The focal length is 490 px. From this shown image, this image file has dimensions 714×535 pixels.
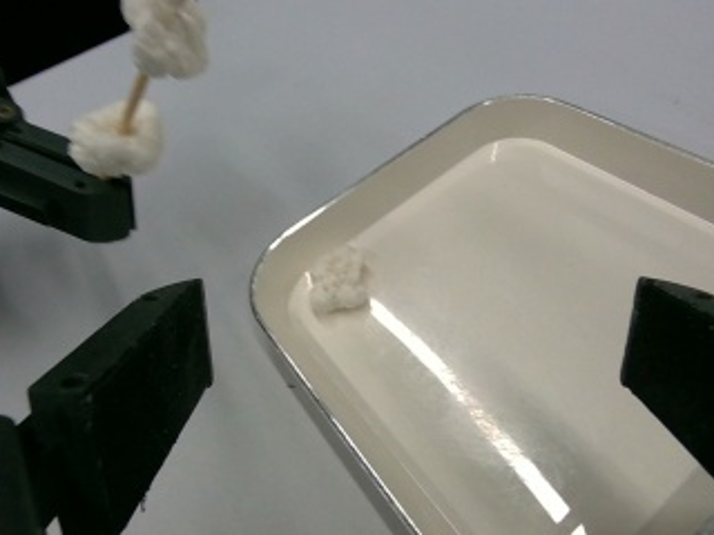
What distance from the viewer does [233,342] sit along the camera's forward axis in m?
0.18

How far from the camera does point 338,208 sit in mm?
192

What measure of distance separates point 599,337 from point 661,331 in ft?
0.23

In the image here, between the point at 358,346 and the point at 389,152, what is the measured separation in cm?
10.6

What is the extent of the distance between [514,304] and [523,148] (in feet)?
0.27

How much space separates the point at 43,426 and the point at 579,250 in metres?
0.16

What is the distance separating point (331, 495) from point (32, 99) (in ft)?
1.24

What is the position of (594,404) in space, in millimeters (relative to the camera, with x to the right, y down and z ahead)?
(68, 39, 136)

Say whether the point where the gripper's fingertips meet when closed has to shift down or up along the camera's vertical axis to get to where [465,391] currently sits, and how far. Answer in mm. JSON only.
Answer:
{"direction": "down", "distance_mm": 32}

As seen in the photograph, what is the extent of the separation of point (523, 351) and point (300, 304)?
82mm

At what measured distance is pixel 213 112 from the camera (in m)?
0.30

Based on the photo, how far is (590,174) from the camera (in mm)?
190

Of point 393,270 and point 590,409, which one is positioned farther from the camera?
point 393,270

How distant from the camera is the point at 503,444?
135 mm

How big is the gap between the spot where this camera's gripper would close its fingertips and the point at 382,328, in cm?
5.9

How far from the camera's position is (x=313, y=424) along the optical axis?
15.6 centimetres

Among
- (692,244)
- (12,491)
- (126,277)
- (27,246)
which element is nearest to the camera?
(12,491)

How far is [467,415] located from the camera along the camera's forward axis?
5.63 inches

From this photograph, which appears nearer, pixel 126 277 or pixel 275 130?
pixel 126 277

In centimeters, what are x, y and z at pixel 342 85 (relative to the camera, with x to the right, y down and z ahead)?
(-0.8, -10.6, 28.1)

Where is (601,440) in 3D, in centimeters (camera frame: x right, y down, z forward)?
(6.7, 4.7, 13.0)

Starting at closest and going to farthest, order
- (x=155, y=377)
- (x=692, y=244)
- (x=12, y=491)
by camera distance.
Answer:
(x=12, y=491) → (x=155, y=377) → (x=692, y=244)

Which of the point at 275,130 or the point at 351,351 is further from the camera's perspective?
the point at 275,130

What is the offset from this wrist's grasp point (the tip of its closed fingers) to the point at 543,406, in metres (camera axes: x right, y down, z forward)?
(0.042, 0.034, 0.027)

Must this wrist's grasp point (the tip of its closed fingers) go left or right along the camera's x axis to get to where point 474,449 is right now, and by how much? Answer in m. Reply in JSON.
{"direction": "right", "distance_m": 0.021}

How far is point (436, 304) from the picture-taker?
0.558 ft

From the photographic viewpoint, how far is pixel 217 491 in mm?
150
